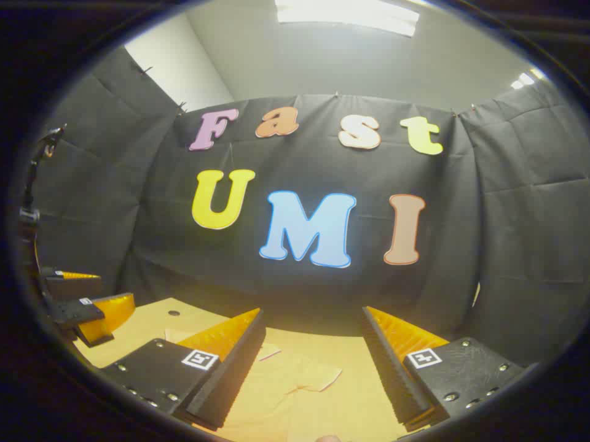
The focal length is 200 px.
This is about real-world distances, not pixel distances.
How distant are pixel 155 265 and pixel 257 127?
92.1cm

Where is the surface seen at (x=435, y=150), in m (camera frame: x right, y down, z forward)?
(0.629, -0.376, 0.676)

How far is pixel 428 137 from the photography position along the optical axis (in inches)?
27.36

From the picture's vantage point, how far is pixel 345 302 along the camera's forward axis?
2.214ft

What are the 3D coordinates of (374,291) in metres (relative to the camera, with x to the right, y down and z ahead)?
(0.298, 0.307, 0.660)

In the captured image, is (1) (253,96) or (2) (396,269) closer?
(2) (396,269)

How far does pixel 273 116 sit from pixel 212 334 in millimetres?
1053

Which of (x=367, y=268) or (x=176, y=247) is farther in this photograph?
(x=176, y=247)

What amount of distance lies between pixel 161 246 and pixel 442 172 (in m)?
1.348

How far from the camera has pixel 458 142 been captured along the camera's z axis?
0.657 meters

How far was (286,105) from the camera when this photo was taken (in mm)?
896

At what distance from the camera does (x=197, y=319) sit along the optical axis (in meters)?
0.621

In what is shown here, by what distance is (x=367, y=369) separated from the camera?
0.394 meters

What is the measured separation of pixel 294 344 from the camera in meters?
0.568

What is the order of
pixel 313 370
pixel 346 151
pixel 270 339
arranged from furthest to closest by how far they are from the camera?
1. pixel 346 151
2. pixel 270 339
3. pixel 313 370

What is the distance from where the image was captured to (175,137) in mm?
903

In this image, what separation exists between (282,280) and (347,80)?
1804 millimetres

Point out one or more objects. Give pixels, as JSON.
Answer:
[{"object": "table", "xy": [159, 320]}, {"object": "shirt", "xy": [288, 393]}]
